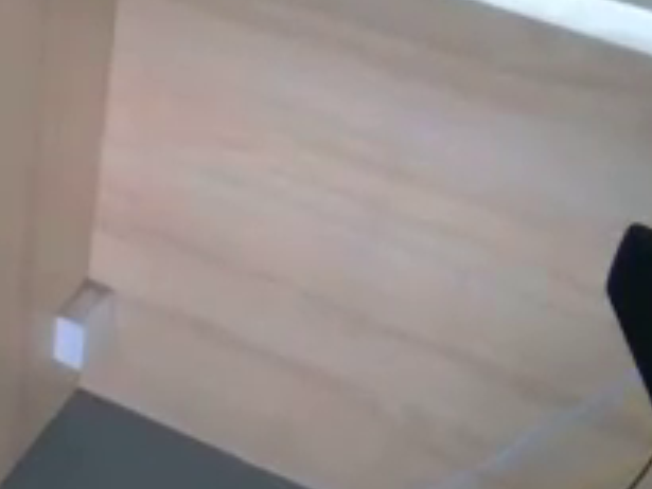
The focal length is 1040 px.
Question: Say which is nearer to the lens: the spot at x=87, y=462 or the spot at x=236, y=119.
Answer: the spot at x=236, y=119

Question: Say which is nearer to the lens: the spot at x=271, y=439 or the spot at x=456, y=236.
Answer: the spot at x=456, y=236

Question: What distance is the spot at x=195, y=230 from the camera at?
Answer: 47.0 inches

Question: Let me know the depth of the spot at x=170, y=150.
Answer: 45.0 inches

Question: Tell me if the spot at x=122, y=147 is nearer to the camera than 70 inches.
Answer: yes

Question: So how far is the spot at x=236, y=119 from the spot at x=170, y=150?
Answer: 3.7 inches

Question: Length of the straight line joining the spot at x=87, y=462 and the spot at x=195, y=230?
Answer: 14.7 inches

